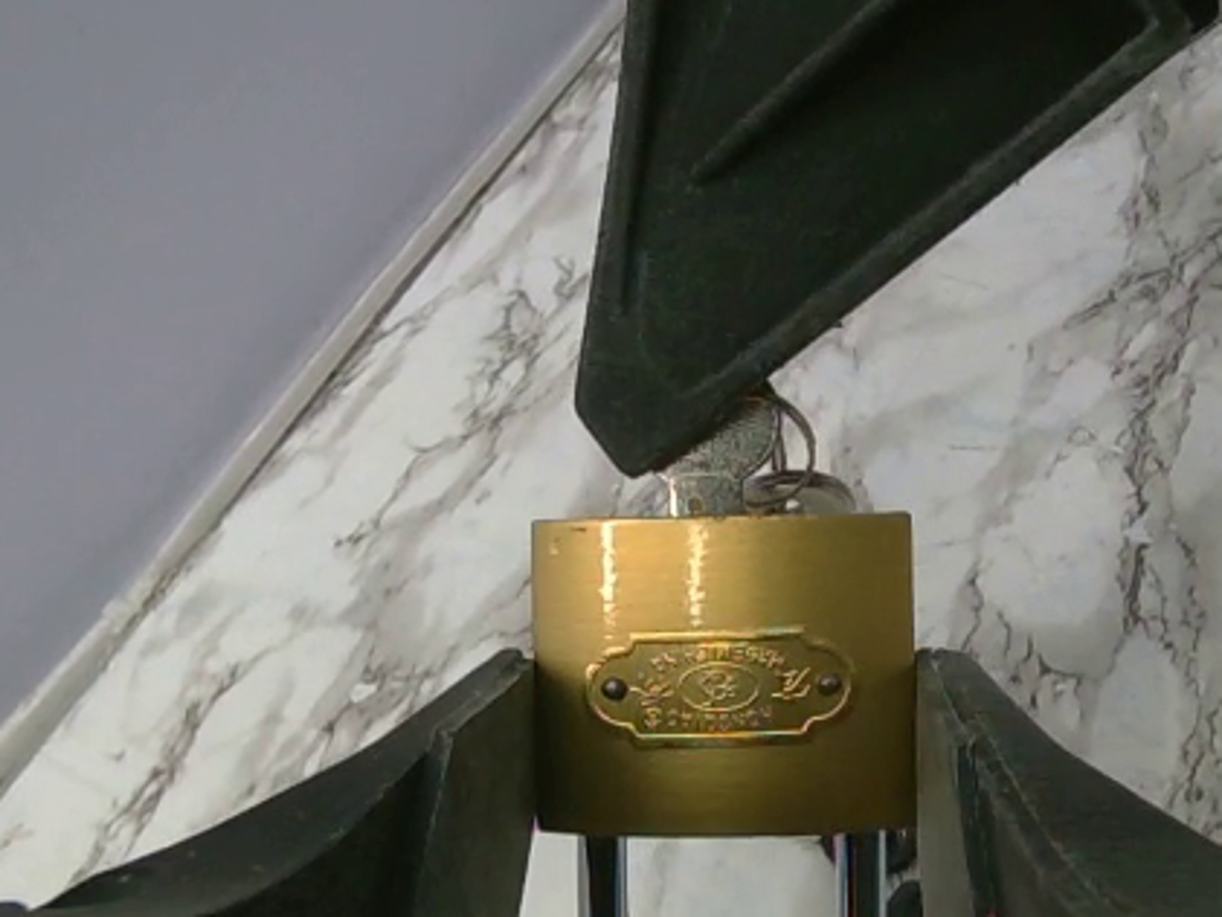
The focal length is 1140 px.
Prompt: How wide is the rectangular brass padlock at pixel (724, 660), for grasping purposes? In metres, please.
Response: Roughly 0.045 metres

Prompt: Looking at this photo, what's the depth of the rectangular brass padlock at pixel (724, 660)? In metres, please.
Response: Roughly 0.135 metres

